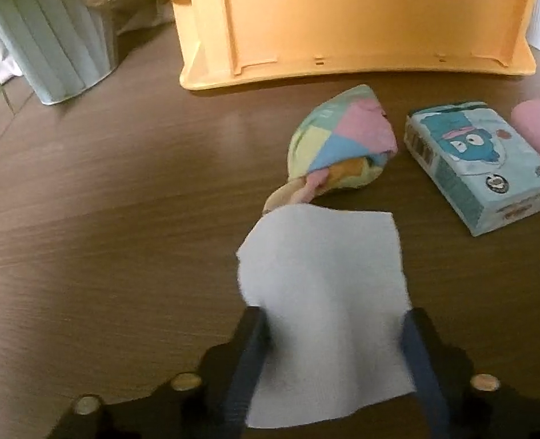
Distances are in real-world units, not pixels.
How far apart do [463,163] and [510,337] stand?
3.02 inches

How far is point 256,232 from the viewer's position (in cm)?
13.5

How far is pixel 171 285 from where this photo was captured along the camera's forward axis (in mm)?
146

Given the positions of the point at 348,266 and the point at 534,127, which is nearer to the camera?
the point at 348,266

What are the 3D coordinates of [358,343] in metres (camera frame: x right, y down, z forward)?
(0.028, 0.041, 0.108)

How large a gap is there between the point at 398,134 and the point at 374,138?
0.07m

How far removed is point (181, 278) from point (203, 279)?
0.033 feet

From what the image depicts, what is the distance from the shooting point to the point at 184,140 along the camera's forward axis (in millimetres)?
210

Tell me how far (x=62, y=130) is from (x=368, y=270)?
266mm

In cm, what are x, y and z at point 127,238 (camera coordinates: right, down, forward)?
(-7.2, 0.9, 16.6)

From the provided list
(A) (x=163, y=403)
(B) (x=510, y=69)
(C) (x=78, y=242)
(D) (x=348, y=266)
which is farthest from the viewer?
(B) (x=510, y=69)

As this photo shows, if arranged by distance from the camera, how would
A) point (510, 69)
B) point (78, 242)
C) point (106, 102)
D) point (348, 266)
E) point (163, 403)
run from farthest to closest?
point (106, 102), point (510, 69), point (78, 242), point (348, 266), point (163, 403)

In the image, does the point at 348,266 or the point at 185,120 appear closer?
the point at 348,266

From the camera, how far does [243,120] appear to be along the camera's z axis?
0.21 m

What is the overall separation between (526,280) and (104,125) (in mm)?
283

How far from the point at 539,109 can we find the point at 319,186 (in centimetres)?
14.1

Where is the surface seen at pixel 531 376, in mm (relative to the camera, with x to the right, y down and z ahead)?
(96, 60, 95)

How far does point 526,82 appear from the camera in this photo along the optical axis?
227 mm

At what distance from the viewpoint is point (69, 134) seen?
24.4cm

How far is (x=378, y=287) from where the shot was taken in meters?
0.12

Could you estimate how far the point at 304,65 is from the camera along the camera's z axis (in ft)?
0.73

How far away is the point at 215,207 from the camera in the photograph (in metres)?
0.17
